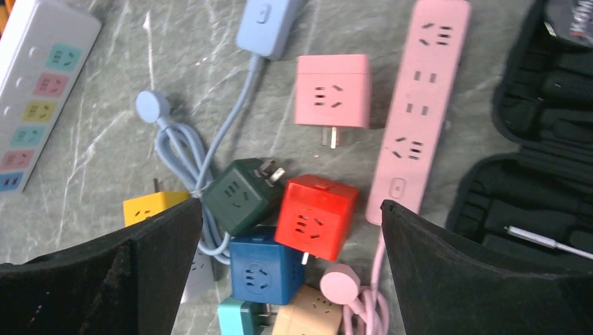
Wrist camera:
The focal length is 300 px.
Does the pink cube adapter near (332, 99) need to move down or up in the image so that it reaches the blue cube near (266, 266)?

down

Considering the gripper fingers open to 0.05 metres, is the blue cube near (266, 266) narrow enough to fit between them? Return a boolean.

false

